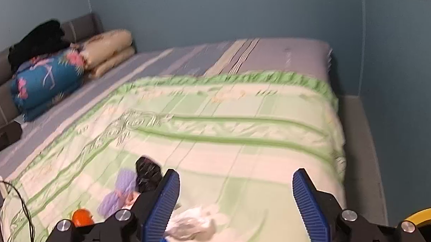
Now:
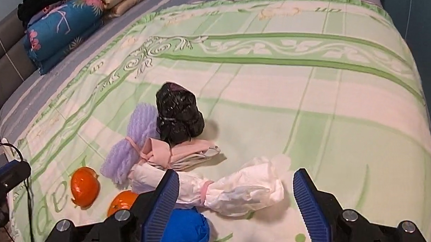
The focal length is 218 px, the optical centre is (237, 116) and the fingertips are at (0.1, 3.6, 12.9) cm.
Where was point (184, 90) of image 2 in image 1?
[154, 163]
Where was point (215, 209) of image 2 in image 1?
[172, 233]
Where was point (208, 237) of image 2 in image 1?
out of view
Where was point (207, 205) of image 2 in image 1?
[166, 231]
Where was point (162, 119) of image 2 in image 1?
[140, 180]
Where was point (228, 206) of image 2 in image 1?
[179, 231]
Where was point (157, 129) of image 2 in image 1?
[136, 186]
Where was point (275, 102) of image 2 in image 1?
[213, 170]
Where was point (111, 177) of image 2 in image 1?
[104, 215]
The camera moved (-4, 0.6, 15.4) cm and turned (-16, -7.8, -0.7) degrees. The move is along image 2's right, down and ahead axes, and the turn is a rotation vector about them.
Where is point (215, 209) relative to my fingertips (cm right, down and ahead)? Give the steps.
In image 1: (172, 233)
Lens distortion: too large to triangulate
Estimated depth ~ 19.0 cm
Right of the camera ~ -2.0 cm
Down from the camera ~ 8.7 cm
Offset = (right, down, depth) - fingertips = (-2.0, 8.7, 19.0) - (0.1, 3.6, 12.9) = (-2.1, 5.1, 6.1) cm
Between the fingers? no
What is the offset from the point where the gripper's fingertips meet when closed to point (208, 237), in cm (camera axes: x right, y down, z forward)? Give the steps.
In image 1: out of view, so can't triangulate
Estimated depth ~ 17.3 cm
Right of the camera ~ -2.6 cm
Down from the camera ~ 11.0 cm
Offset = (right, down, depth) - fingertips = (-2.6, 11.0, 17.3) - (0.1, 3.6, 12.9) = (-2.7, 7.4, 4.4) cm
Between the fingers? no
